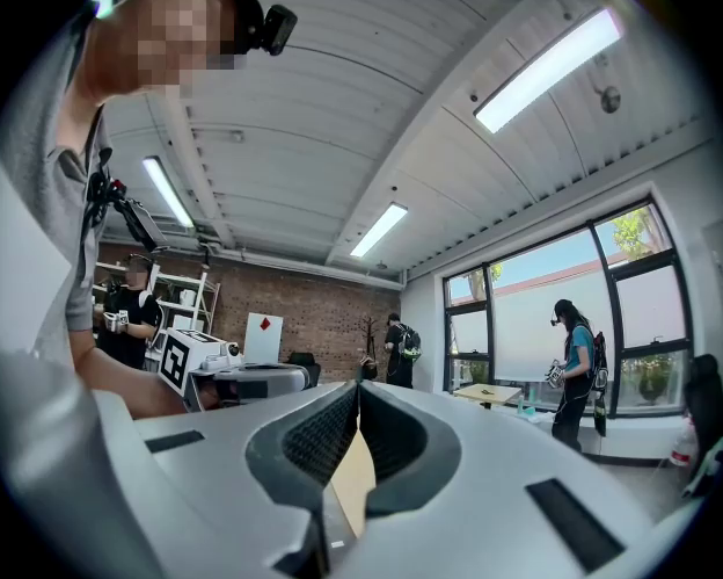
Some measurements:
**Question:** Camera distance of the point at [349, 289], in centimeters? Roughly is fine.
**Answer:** 366

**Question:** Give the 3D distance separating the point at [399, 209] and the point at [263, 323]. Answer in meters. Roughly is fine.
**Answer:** 2.33

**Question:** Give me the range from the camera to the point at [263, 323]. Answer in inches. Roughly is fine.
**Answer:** 93

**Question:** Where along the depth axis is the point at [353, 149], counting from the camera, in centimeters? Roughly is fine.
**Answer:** 136

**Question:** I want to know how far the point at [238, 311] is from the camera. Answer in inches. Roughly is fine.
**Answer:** 108

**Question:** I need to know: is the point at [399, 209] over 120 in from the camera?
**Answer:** no

